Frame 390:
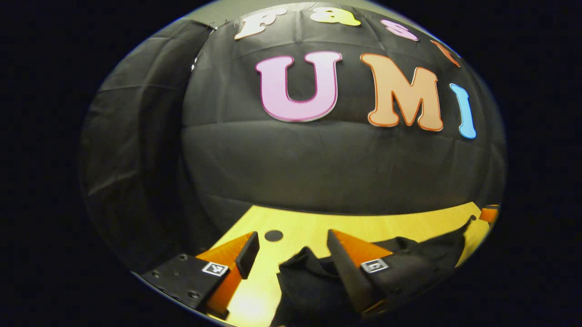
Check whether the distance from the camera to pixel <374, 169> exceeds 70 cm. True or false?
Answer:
false
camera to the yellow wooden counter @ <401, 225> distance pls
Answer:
approximately 32 cm
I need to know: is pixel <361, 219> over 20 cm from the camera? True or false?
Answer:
true
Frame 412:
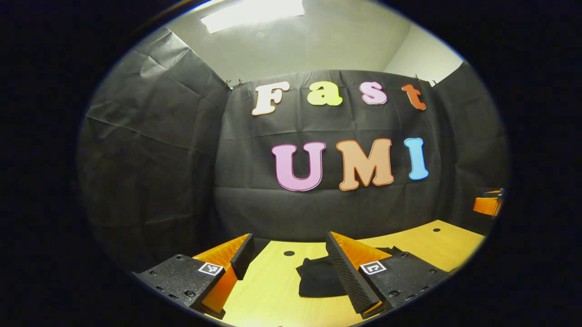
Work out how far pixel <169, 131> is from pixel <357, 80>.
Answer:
approximately 117 cm
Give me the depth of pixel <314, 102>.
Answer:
approximately 82 cm
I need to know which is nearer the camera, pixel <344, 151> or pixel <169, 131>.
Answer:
pixel <169, 131>
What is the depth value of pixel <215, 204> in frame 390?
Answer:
approximately 60 cm
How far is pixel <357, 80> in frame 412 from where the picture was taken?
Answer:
approximately 76 cm
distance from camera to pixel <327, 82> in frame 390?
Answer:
approximately 36 cm
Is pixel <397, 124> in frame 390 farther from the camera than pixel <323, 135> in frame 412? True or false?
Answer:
false
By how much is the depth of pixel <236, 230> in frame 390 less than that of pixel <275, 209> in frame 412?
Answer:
41 cm
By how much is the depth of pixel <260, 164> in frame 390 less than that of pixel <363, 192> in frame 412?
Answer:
19 cm
